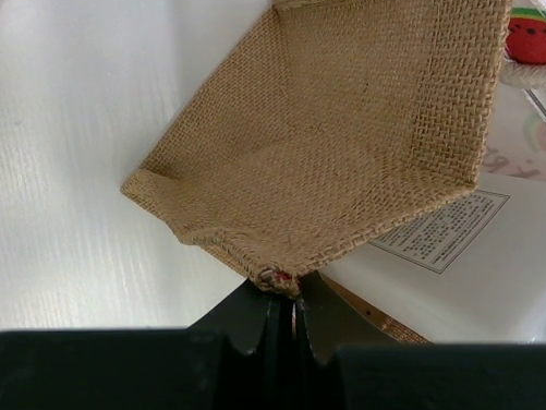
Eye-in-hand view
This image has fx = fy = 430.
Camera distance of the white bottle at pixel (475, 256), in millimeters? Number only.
154
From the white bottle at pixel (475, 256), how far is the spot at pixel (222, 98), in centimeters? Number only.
14.2
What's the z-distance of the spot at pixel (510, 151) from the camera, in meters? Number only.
0.195
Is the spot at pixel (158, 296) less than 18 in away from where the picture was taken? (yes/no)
Yes
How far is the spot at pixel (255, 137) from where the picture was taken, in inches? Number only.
8.0
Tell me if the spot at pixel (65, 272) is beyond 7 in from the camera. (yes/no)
Yes
